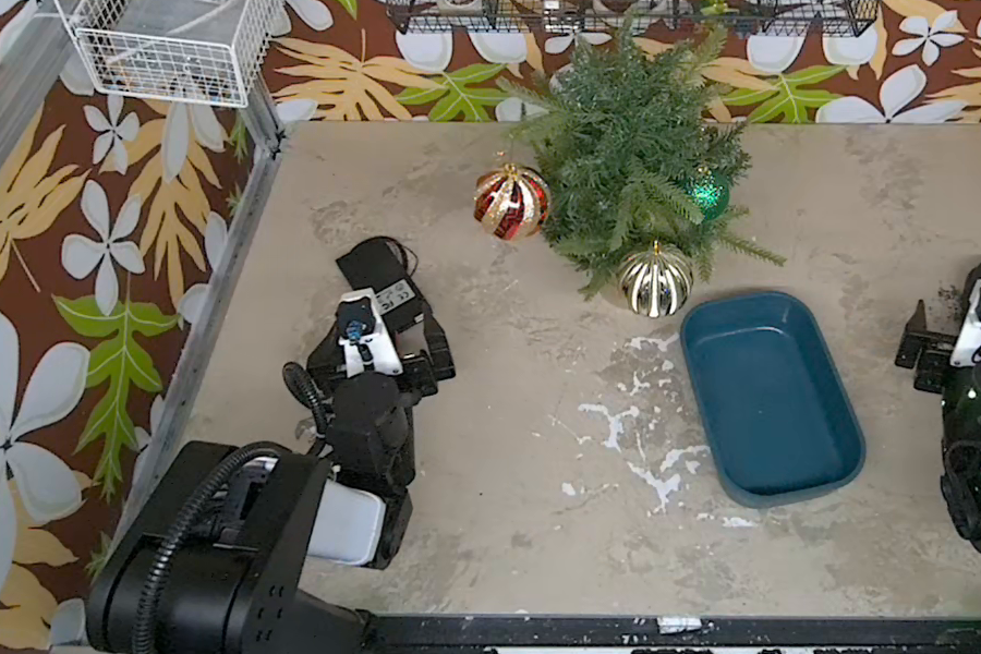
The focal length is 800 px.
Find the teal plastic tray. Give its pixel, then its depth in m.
(775, 408), 0.947 m
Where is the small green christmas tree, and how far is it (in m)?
(639, 159), 0.831 m
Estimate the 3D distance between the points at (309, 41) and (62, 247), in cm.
46.1
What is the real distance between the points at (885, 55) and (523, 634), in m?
0.896
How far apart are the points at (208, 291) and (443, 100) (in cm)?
43.2
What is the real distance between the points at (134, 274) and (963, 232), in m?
1.063
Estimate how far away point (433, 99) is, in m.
1.237
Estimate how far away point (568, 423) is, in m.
0.943
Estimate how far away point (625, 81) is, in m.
0.794
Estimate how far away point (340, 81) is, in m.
1.201
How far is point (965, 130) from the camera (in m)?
1.260
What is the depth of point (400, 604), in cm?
81.5
